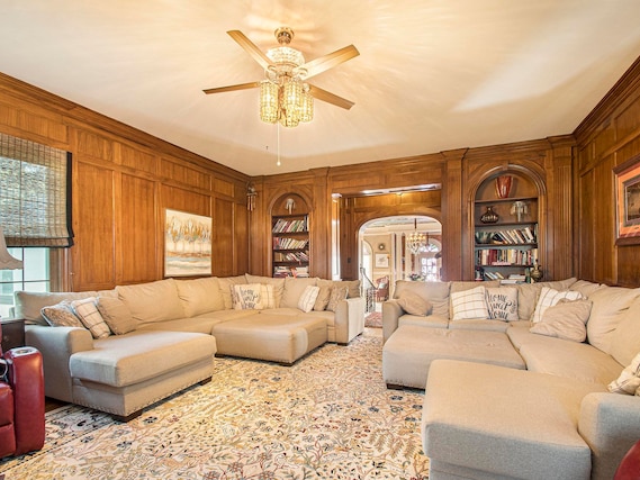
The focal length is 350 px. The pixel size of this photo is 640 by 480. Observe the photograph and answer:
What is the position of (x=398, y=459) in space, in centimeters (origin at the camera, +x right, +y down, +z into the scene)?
(46, 128, 204)

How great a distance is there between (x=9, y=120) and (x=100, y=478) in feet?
9.70

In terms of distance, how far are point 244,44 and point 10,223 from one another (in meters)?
2.55

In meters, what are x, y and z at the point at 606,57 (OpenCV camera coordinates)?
(2.19, -1.39, 2.69)

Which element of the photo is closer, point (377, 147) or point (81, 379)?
point (81, 379)

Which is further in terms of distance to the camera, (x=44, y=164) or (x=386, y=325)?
(x=386, y=325)

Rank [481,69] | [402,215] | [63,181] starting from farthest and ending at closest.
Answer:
[402,215] → [63,181] → [481,69]

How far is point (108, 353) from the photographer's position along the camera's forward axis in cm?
255

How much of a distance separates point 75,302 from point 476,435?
127 inches

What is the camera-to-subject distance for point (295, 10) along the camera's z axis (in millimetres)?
2128

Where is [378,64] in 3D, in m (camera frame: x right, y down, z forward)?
(0.46, -1.37, 2.73)

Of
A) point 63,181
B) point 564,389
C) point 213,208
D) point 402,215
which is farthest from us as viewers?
point 402,215

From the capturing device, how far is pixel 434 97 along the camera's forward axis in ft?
10.9

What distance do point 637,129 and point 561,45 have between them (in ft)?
3.74

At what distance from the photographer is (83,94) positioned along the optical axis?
320 centimetres

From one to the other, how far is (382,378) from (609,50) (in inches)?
125

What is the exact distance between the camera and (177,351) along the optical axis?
112 inches

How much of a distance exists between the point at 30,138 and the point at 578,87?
4.95 meters

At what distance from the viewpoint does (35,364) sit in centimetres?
210

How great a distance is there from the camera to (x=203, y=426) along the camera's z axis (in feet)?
7.92

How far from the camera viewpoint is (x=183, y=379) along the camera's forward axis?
2962 mm

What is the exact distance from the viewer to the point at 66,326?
2.84 meters
